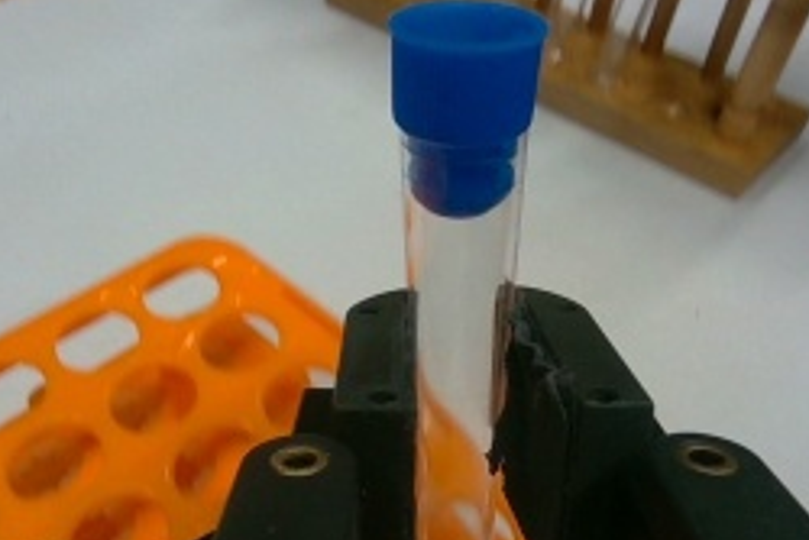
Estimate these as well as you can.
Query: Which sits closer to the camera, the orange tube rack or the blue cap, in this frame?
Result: The blue cap.
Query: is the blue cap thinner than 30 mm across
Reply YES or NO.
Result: YES.
